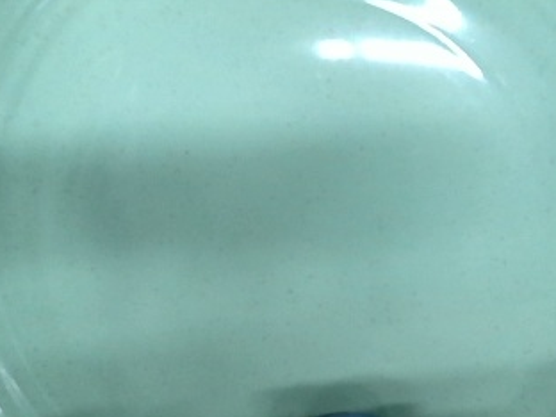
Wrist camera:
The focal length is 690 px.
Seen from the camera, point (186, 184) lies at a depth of 6.7 inches.
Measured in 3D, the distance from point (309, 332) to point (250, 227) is 1.2 inches.
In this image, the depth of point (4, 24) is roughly 6.4 inches.
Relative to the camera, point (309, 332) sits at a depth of 6.8 inches.
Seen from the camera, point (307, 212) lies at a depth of 6.6 inches.
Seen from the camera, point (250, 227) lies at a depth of 6.7 inches.
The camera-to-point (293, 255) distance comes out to 6.7 inches.
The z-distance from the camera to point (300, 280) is 6.7 inches.
